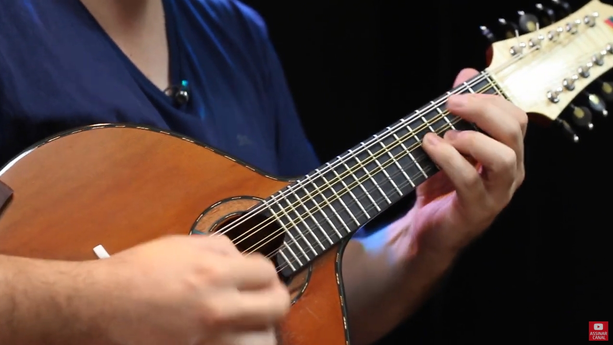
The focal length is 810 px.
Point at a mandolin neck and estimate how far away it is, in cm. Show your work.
Location: (364, 180)
Edges: (280, 252), (493, 81)
Size in pixels = √((493 - 280)² + (252 - 81)²) = 273 px
Physical size ≈ 23.0 cm
Depth = focal length × physical size / size in pixels = 810 × 23.0 / 273 = 68.2 cm
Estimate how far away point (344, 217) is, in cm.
67.3
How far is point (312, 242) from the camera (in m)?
0.661
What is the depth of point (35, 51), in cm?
64.3
